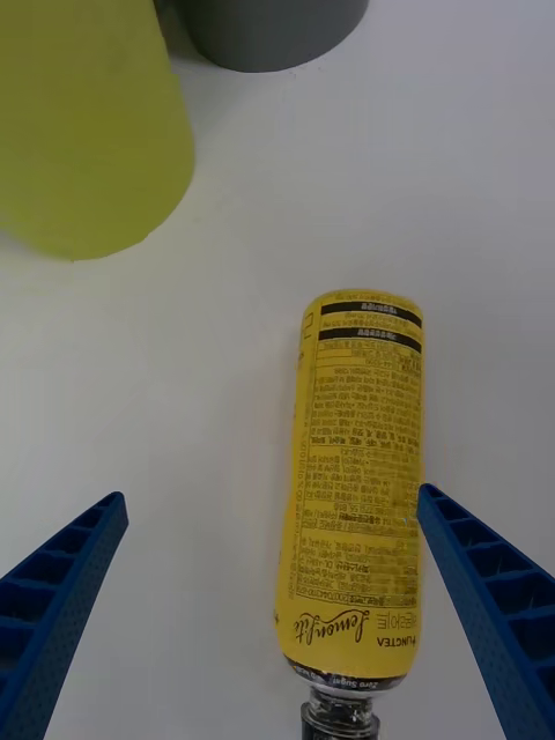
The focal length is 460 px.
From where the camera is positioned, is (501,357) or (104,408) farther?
(104,408)

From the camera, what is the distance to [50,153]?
241 millimetres

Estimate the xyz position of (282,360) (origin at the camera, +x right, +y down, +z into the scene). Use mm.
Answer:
(4, -7, 277)

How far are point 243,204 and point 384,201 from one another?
97 mm

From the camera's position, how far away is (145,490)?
26.7 cm

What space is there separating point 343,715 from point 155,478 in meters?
0.152

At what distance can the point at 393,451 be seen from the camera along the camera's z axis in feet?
0.631

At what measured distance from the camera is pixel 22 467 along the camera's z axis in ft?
0.937

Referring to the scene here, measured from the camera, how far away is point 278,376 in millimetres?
274

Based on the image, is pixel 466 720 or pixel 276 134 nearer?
pixel 466 720

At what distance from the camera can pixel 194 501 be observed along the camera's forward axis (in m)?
0.259

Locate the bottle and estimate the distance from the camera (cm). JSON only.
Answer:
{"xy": [353, 509], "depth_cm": 18.4}

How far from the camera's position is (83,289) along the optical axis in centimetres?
32.2

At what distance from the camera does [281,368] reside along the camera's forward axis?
276 millimetres

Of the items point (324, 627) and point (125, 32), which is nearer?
point (324, 627)

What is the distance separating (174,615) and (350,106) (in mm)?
356

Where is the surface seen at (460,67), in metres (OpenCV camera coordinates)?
(0.134, -0.221, 0.325)

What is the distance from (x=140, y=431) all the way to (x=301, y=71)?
0.986 ft
